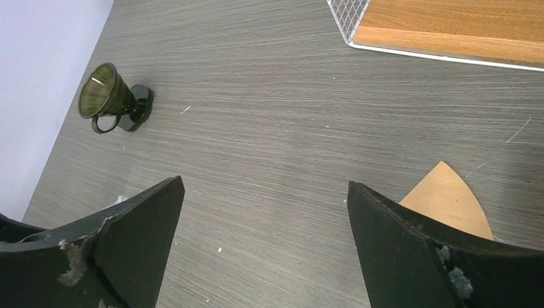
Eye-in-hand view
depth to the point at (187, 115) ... 489 mm.
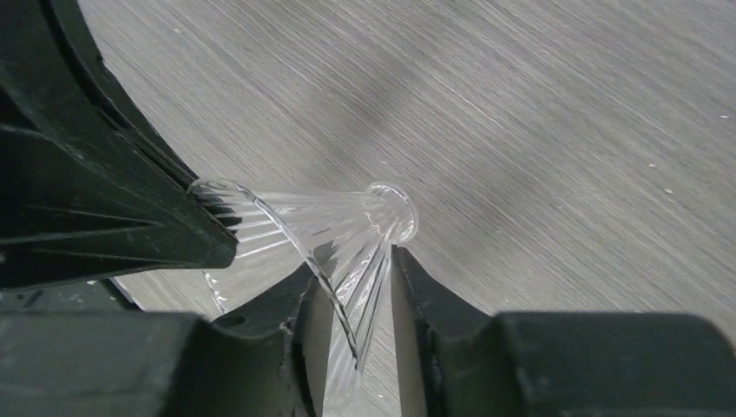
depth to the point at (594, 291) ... 276 mm.
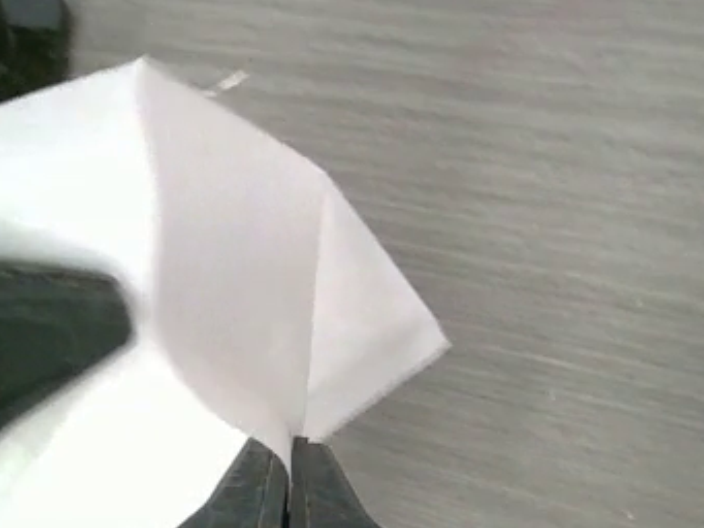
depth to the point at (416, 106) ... 406 mm.
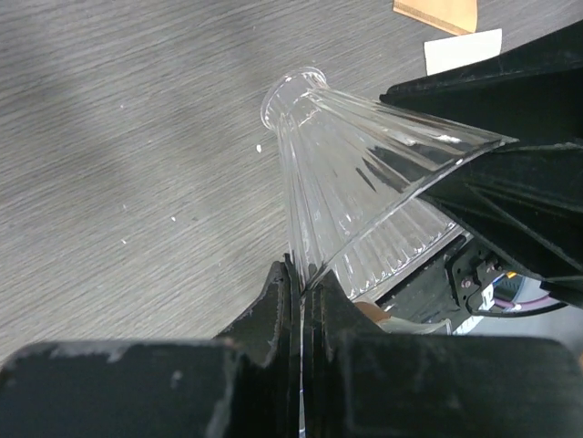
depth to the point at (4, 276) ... 234 mm.
